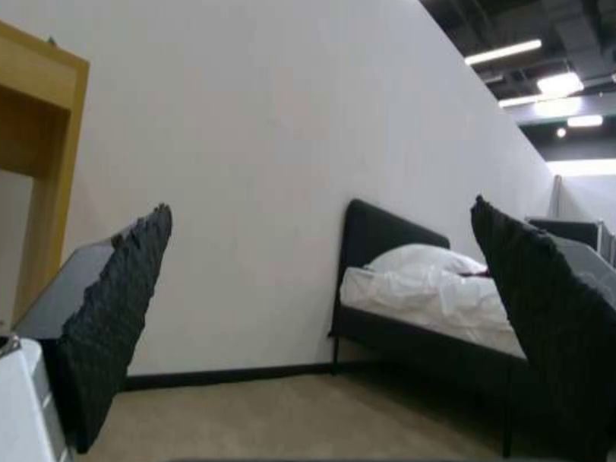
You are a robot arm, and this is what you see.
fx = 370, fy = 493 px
[INFO] measured depth of the spot at (339,245): 2.24 m.
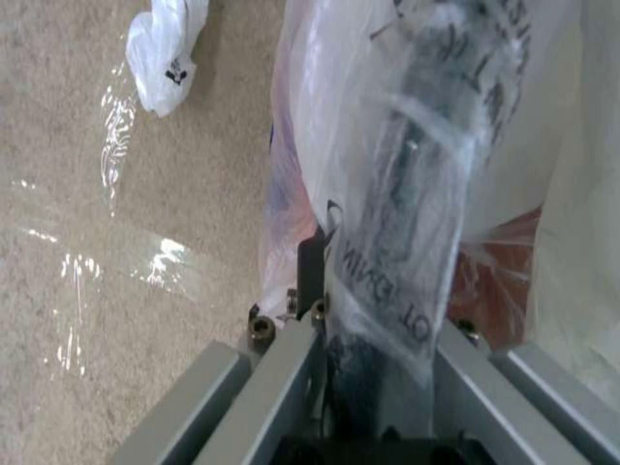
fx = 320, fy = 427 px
[INFO] measured depth of the spot at (137,282): 0.33 m.
